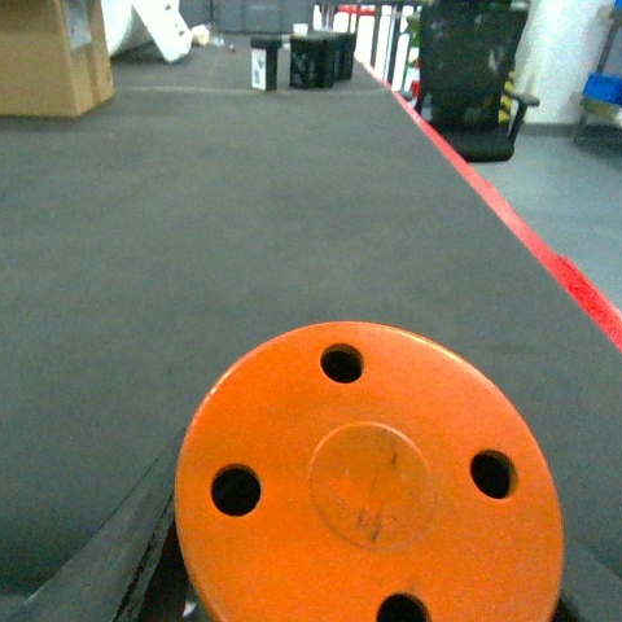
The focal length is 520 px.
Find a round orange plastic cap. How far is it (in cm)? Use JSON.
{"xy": [363, 482], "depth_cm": 6.6}
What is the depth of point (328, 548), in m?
0.06
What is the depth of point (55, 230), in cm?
67.5
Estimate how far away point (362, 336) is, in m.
0.07
